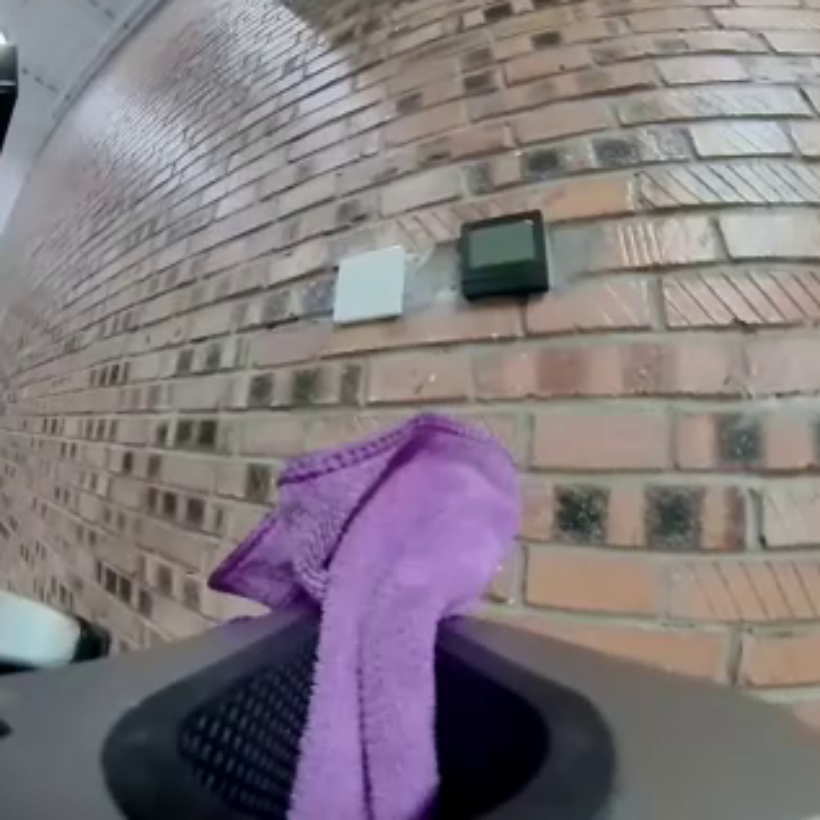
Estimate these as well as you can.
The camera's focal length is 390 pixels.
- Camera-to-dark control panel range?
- Its depth is about 36.4cm.
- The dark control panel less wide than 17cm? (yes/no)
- yes
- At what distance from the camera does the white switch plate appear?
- Roughly 45.3cm from the viewpoint.
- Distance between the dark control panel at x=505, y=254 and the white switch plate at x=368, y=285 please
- Approximately 16.3cm.
